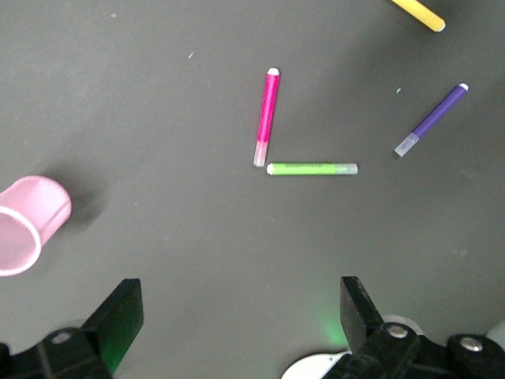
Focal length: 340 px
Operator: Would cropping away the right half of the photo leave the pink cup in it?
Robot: Yes
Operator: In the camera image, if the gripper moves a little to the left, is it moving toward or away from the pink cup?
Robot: Toward
